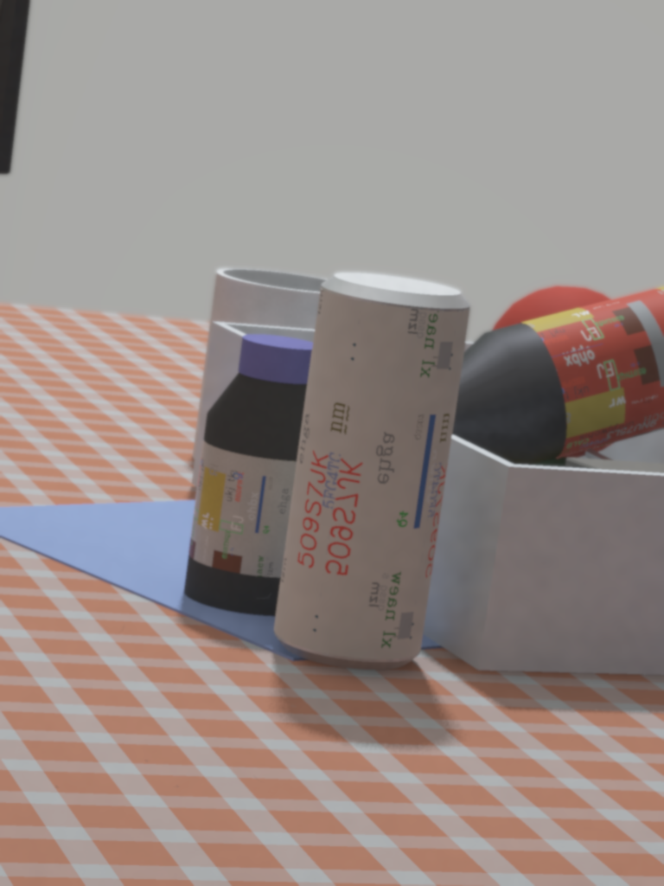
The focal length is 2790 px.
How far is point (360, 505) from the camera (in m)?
0.966
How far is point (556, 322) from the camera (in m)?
1.129
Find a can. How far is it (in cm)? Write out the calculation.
Position in the image: (371, 470)
Opposite edges: (344, 667), (398, 277)
Apparent size = √((398 - 344)² + (667 - 277)²) = 394 px
Physical size ≈ 13.8 cm
Depth = focal length × physical size / apparent size = 2790 × 13.8 / 394 = 97.7 cm
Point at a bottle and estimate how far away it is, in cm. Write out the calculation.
Position in the image: (565, 381)
Opposite edges: (546, 316), (581, 450)
Apparent size = √((581 - 546)² + (450 - 316)²) = 138 px
Physical size ≈ 5.6 cm
Depth = focal length × physical size / apparent size = 2790 × 5.6 / 138 = 113.2 cm
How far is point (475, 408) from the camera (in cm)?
111.3
